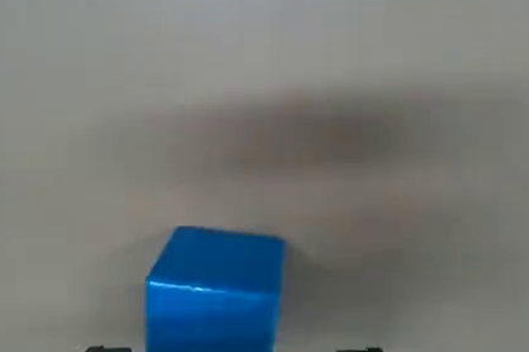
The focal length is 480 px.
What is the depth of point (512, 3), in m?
0.173
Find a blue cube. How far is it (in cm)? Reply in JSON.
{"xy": [216, 280], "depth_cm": 17.4}
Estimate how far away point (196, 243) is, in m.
0.200
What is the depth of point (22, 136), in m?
0.205
